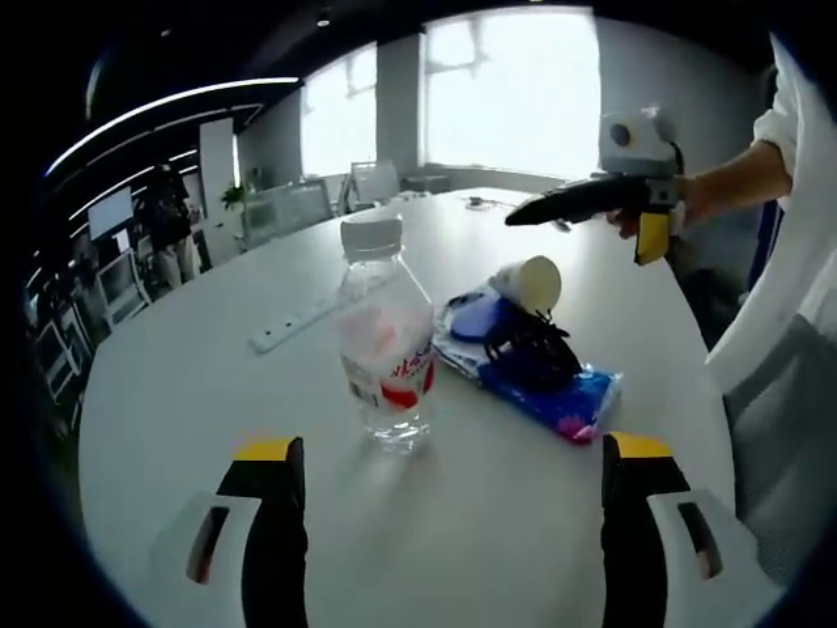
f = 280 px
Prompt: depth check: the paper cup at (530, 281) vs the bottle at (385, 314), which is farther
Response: the paper cup

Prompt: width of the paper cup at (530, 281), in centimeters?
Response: 7.6 cm

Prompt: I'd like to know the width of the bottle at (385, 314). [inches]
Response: 2.1 in

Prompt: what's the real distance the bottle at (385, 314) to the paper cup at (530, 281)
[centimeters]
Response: 22.3 cm

